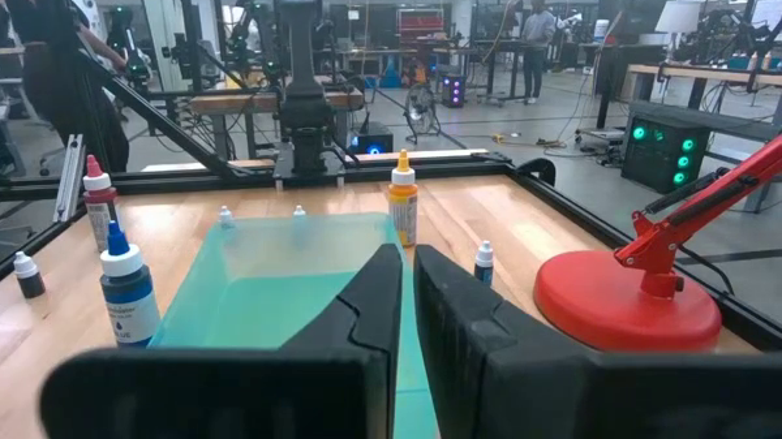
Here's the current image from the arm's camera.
Input: To centre the blue-capped bottle at (125, 280) in the photo, should the camera be panned right or left?
Output: left
Input: Which side of the red-capped food coloring bottle at (99, 196) would you tap to send it away from the middle of the picture, left or right?
Output: right
Input: Which of the blue-capped bottle at (125, 280) or the orange bottle at (400, 189) would a right-to-left scan of the image pass over second?
Output: the blue-capped bottle
Input: Pulled directly away from the camera, would the blue-capped bottle at (125, 280) lead the way ahead of the orange bottle at (400, 189)?
Output: no
Input: Adding atmospheric haze in post, where far objects fade toward gray, which of the orange bottle at (400, 189) or the blue-capped bottle at (125, 280) would keep more of its original color?
Output: the blue-capped bottle
Input: Would the centre of the photo get closer to the red-capped food coloring bottle at (99, 196) if the red-capped food coloring bottle at (99, 196) were nudged slightly rightward?
Output: yes
